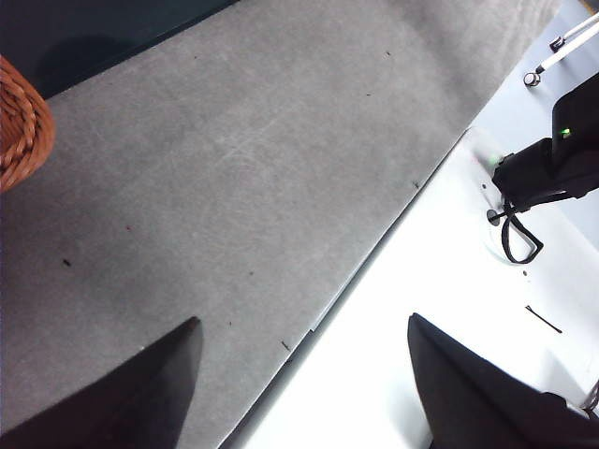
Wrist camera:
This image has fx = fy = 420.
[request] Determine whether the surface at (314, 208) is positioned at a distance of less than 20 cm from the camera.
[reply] No.
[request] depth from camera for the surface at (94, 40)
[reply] 31.8 cm.
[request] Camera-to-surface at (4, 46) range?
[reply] 28.6 cm.
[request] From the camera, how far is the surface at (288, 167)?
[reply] 37.0 cm.
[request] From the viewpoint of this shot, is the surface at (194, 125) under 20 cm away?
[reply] No.
